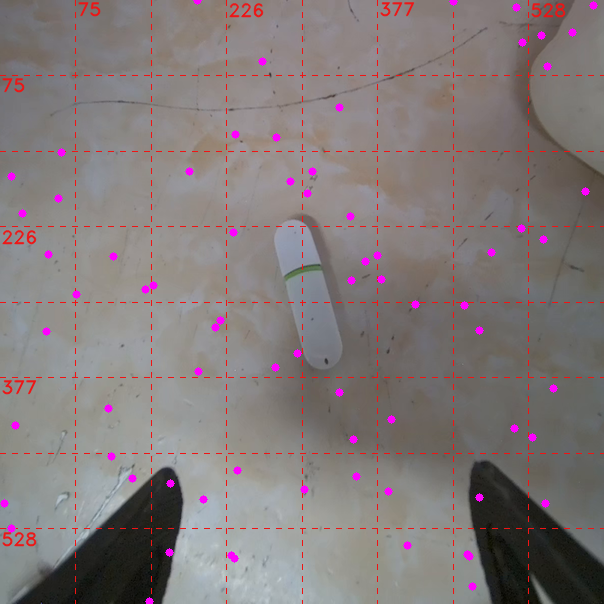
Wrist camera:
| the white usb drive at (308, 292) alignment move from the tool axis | left by 8 millimeters, then up by 23 millimeters |
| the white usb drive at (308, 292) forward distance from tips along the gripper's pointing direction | 66 millimeters |
